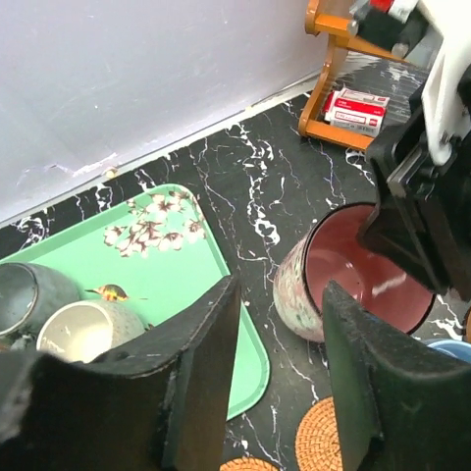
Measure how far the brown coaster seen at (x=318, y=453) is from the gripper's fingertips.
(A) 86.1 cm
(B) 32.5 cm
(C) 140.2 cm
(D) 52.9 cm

(B)

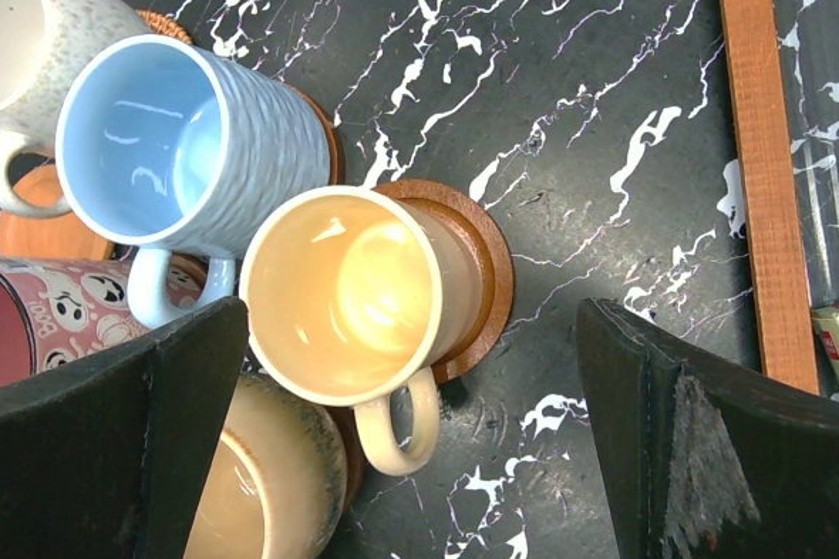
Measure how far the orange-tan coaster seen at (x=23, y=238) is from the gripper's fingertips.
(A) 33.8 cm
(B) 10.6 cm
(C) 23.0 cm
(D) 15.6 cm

(A)

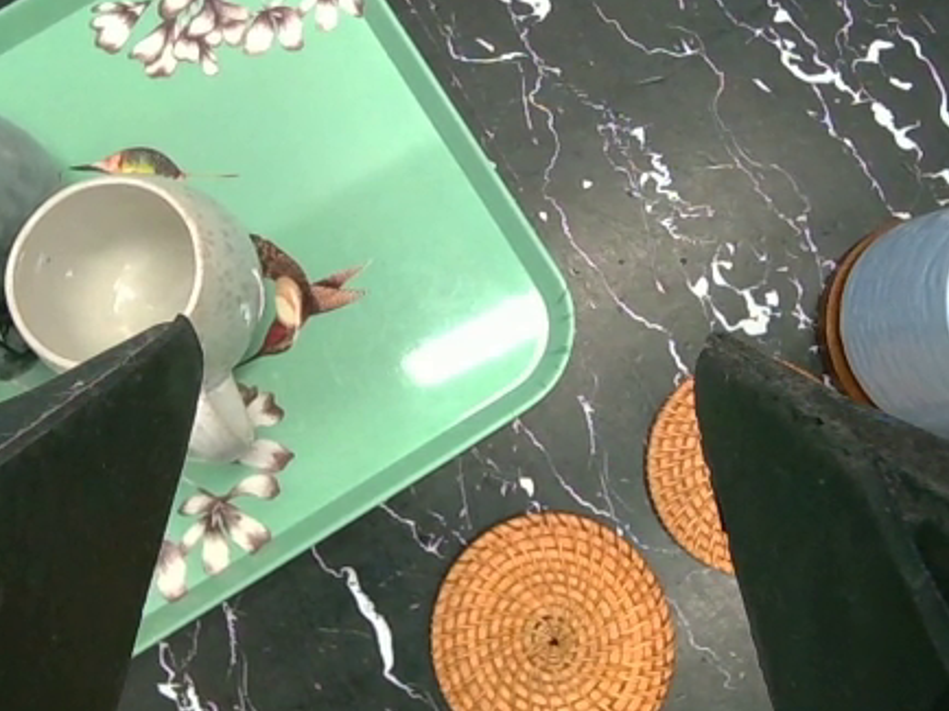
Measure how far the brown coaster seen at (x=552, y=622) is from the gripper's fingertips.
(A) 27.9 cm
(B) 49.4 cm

(A)

